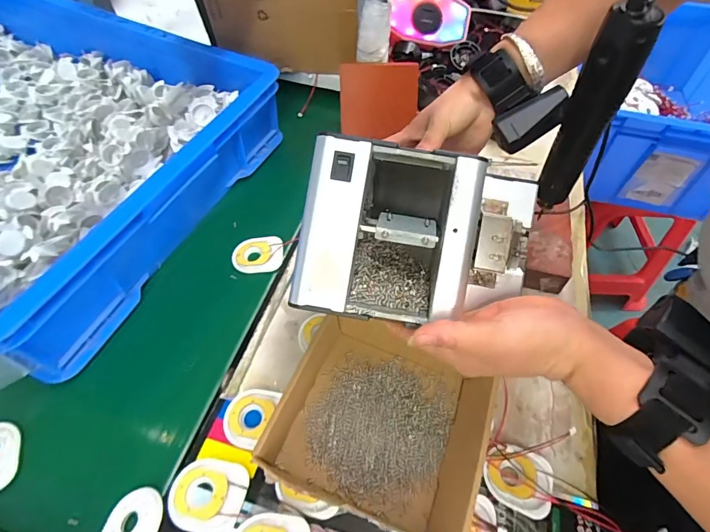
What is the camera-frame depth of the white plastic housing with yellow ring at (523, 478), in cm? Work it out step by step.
Edge pixels: (516, 446), (516, 512)
Real span across the line of sight ≈ 5.6 cm
Span in pixels = 512 - 446 = 66 px
Focal length ≈ 410 px
Distance = focal length * real span / span in pixels = 410 * 5.6 / 66 = 34.8 cm
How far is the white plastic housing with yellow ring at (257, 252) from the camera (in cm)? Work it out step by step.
Edge pixels: (231, 255), (284, 255)
Real span across the line of sight ≈ 6.3 cm
Span in pixels = 284 - 231 = 53 px
Distance = focal length * real span / span in pixels = 410 * 6.3 / 53 = 48.7 cm
